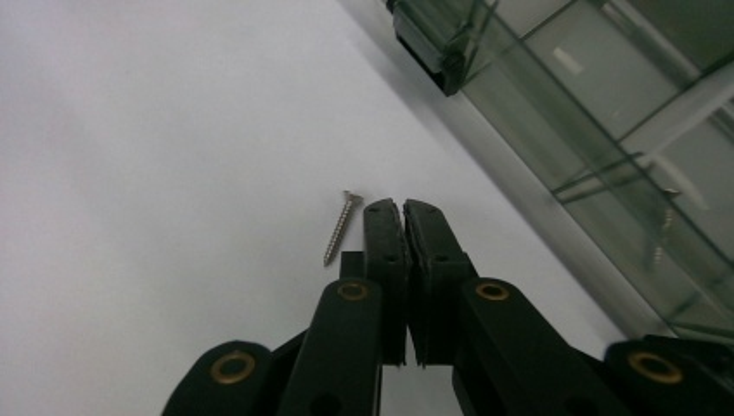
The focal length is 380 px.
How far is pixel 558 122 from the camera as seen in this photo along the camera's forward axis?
0.284 feet

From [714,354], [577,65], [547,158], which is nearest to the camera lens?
[714,354]

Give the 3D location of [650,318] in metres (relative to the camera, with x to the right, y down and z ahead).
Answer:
(0.083, 0.032, 0.109)

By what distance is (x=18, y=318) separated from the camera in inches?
4.76

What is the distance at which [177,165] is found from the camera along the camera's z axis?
0.413 ft

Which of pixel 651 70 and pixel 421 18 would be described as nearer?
pixel 421 18

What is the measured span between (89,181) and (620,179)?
0.513 ft

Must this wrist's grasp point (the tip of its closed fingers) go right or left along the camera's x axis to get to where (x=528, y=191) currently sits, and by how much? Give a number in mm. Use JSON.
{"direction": "right", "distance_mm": 42}

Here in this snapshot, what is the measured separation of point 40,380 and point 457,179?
0.15 m

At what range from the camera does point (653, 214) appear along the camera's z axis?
3.09 inches

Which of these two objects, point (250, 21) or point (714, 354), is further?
point (250, 21)

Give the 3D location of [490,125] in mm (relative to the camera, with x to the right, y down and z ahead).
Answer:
(40, -27, 120)

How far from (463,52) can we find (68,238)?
137 millimetres

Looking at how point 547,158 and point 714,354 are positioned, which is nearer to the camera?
point 714,354

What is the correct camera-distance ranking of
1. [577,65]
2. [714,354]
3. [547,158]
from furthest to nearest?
[577,65], [547,158], [714,354]

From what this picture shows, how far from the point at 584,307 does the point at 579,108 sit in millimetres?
63

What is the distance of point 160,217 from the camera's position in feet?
0.41

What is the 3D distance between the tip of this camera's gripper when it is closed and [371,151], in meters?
0.03

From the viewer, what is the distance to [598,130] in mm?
79

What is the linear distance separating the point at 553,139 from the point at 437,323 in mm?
55

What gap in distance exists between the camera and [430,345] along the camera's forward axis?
0.247 feet

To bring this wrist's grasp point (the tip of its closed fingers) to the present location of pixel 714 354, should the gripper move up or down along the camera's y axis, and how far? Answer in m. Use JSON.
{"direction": "down", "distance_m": 0.022}

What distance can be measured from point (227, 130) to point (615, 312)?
0.441 feet

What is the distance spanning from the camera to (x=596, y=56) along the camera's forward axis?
12.2cm

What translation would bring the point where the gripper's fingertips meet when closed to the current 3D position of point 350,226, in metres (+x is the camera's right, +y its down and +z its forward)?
(-0.014, -0.003, 0.007)

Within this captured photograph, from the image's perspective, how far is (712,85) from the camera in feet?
0.35

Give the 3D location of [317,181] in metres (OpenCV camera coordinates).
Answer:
(-0.015, -0.009, 0.122)
